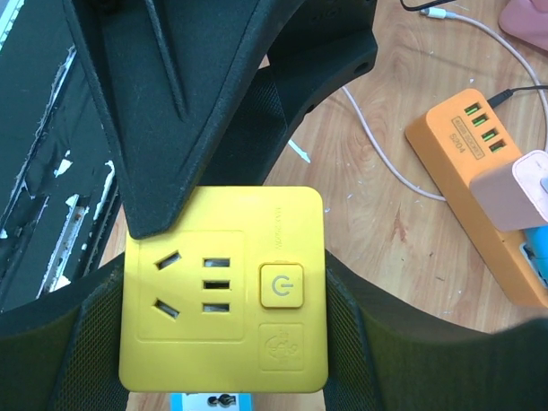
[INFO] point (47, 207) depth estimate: 10 inches
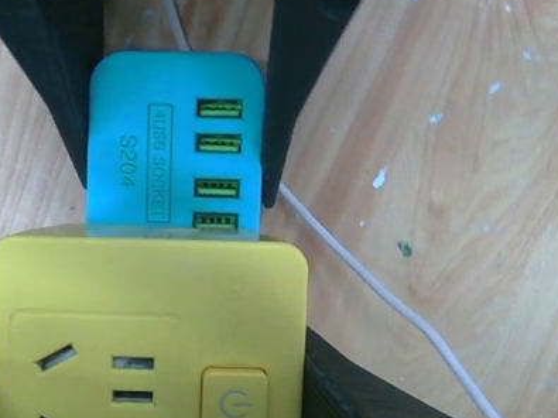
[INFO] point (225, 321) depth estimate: 4 inches
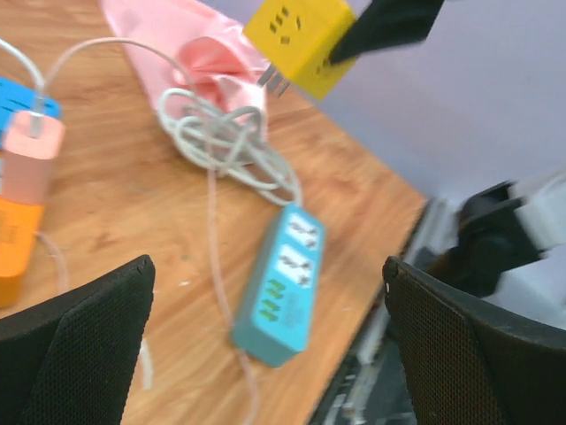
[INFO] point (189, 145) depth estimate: 15 inches
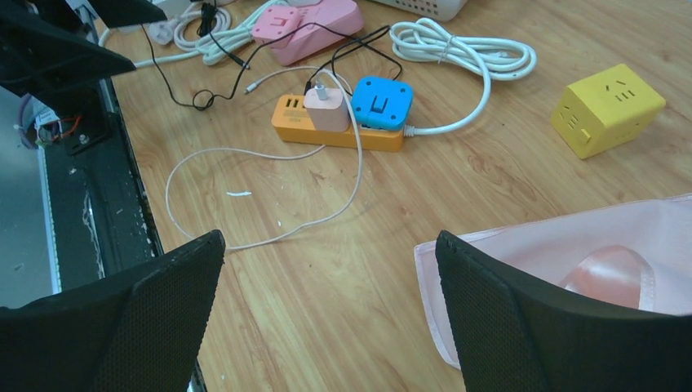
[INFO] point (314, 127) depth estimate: 16 inches
